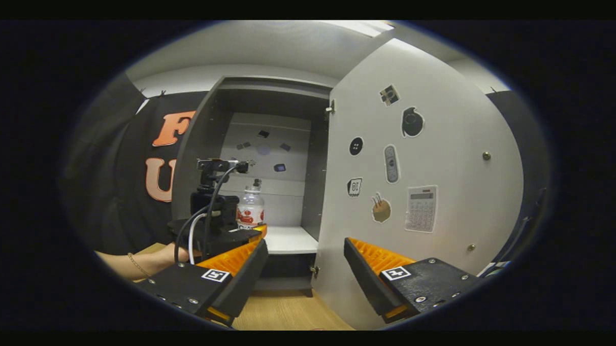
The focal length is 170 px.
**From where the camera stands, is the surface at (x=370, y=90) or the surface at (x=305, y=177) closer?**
the surface at (x=370, y=90)

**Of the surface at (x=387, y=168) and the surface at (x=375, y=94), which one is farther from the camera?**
the surface at (x=375, y=94)

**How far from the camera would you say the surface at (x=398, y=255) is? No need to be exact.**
roughly 0.09m

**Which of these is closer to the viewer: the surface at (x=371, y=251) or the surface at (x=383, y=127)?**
the surface at (x=371, y=251)

